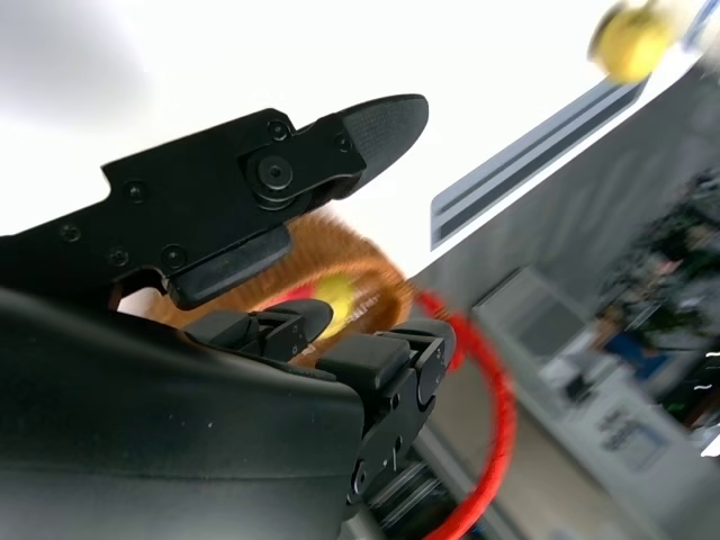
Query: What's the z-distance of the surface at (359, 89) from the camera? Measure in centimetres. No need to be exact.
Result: About 29cm from the camera.
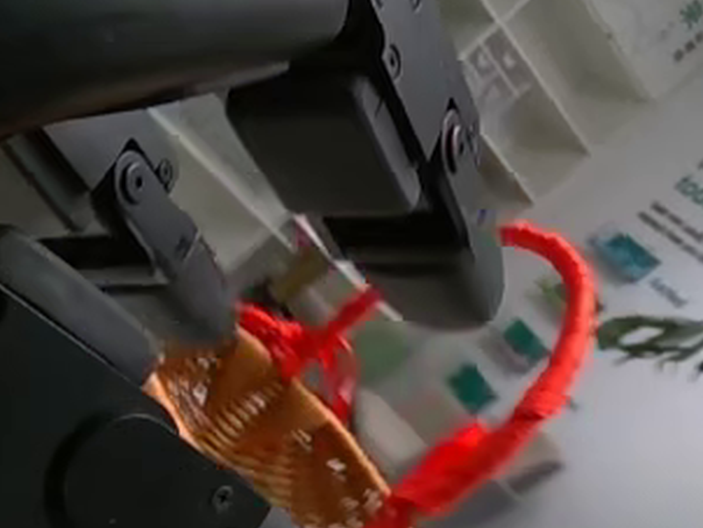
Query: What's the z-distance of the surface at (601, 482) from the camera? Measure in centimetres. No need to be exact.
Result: About 314cm from the camera.
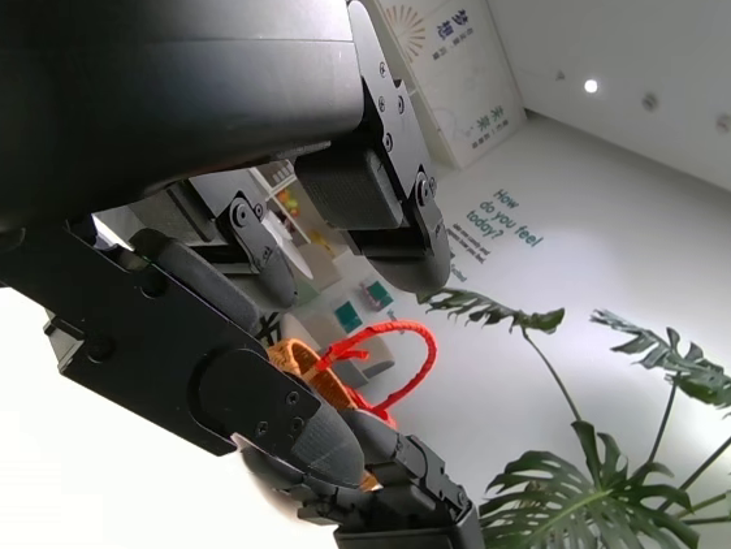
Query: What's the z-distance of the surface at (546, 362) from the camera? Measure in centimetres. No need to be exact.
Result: About 281cm from the camera.
